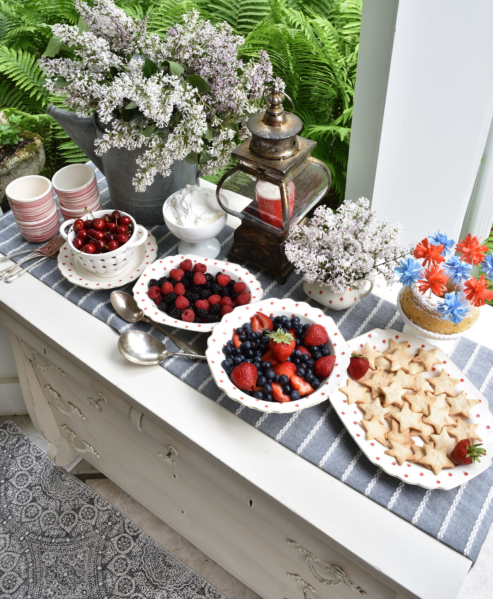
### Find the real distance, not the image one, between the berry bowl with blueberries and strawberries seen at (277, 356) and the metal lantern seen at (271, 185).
1.0 ft

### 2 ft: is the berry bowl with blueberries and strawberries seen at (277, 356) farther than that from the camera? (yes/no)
Yes

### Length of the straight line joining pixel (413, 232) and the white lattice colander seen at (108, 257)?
2.2 ft

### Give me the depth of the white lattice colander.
4.4 ft

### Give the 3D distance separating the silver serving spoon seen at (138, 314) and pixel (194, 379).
0.6 ft

